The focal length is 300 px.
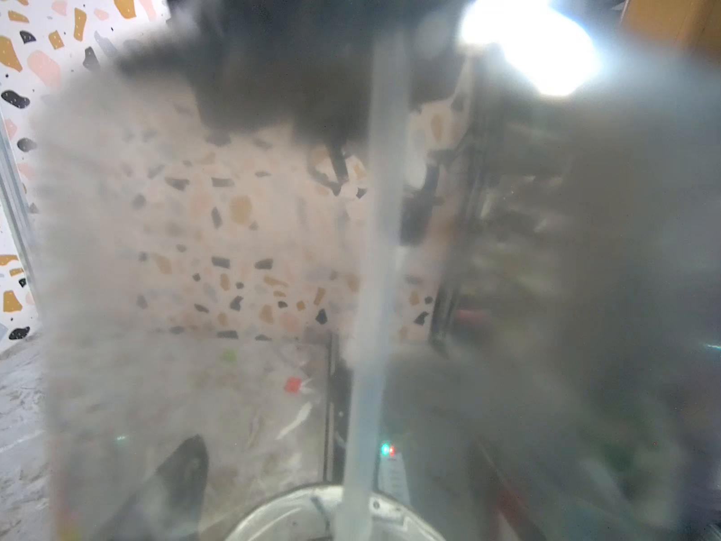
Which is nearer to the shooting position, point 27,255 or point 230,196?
point 230,196

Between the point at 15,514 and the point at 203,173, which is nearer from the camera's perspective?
the point at 15,514

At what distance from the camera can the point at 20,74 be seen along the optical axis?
1.871 ft

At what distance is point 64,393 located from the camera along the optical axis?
1.455 feet

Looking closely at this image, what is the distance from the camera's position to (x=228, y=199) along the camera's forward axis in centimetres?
55.4

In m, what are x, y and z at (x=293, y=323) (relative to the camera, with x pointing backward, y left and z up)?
(-0.616, 0.142, -0.105)

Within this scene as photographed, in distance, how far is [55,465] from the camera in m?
0.394

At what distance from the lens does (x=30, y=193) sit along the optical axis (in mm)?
633

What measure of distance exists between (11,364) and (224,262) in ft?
1.536

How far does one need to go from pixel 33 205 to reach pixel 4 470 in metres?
0.538

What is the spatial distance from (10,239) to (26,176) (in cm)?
13.7

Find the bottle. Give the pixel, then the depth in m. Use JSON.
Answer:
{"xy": [217, 280], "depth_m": 0.589}

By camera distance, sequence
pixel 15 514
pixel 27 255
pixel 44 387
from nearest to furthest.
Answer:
pixel 15 514 < pixel 44 387 < pixel 27 255

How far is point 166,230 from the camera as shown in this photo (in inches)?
22.27

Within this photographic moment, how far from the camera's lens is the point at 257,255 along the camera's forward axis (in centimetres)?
58.2

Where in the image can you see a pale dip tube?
[375, 280]

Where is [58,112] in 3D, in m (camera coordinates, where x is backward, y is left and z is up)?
(-0.507, 0.535, 0.262)

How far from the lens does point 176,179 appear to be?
1.791 ft

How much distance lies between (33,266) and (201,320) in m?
0.462
